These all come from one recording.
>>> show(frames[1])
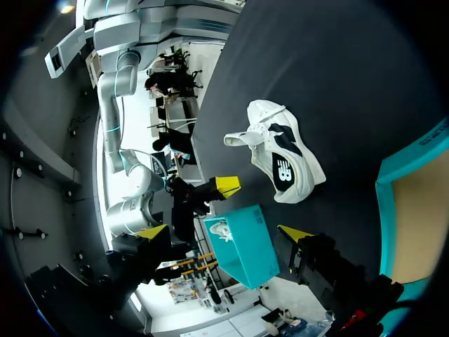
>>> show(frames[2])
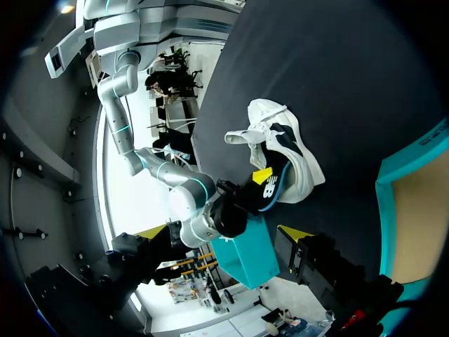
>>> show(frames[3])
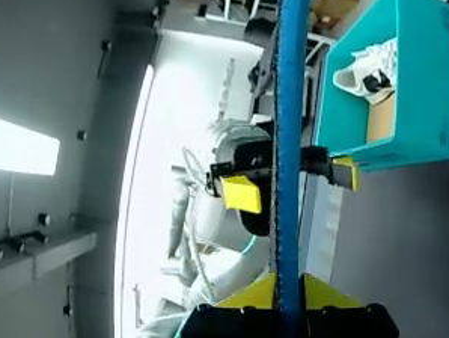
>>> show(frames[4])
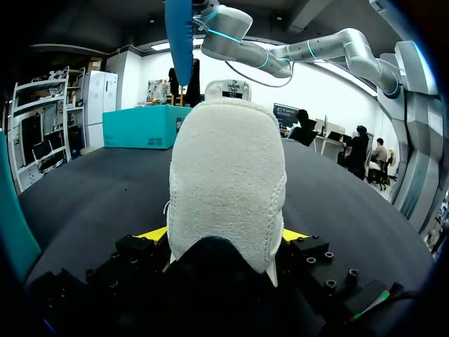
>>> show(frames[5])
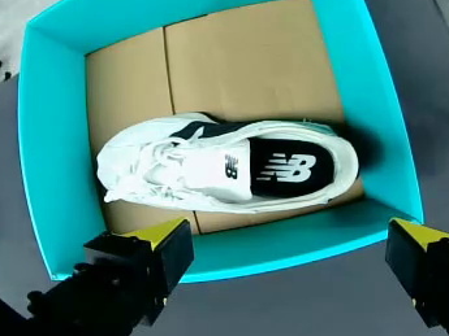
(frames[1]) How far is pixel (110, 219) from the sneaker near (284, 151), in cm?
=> Best guess: 46.4 cm.
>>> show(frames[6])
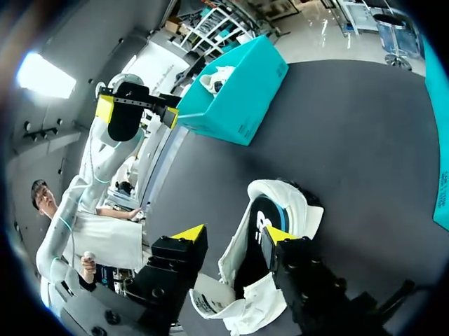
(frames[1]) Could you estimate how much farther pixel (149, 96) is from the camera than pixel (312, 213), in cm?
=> Pixel (149, 96) is farther by 341.0 cm.
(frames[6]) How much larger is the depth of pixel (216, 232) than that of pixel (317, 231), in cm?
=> I'd say 14.7 cm.
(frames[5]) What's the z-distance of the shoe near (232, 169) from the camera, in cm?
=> 23.7 cm, roughly.
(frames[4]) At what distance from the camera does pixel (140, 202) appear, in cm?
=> The camera is 18.2 cm from pixel (140, 202).
